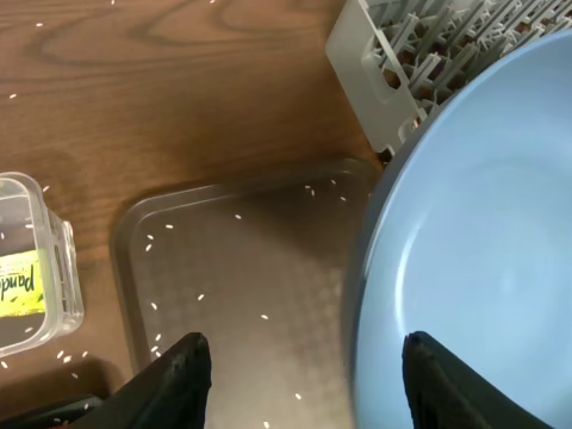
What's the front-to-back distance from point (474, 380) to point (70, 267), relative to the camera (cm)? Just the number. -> 28.8
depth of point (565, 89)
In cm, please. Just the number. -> 15.9
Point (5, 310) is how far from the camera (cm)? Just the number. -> 35.3
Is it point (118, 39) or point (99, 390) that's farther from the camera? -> point (118, 39)
